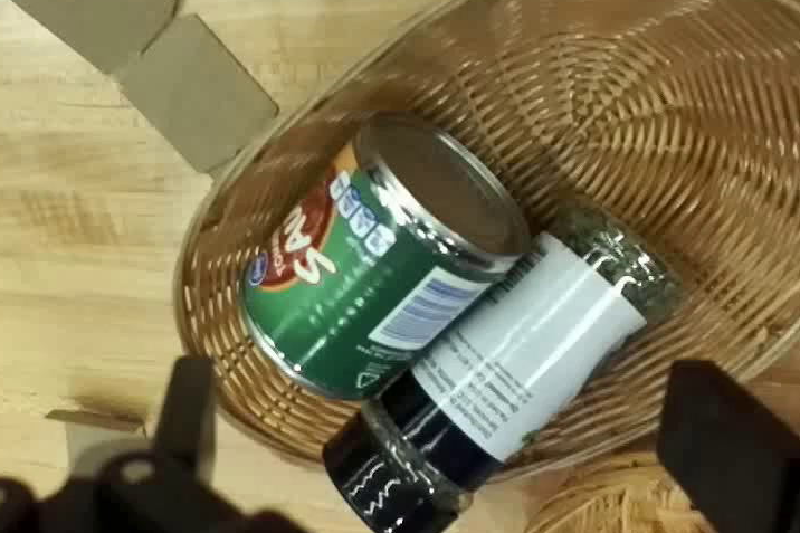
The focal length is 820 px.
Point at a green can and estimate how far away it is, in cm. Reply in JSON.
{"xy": [356, 287], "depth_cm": 24.9}
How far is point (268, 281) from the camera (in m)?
0.271
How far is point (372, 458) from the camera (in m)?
0.272
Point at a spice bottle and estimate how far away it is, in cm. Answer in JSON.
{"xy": [524, 348], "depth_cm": 25.8}
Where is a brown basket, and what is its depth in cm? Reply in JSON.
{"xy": [703, 107], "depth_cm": 25.8}
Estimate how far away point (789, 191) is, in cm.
24.4
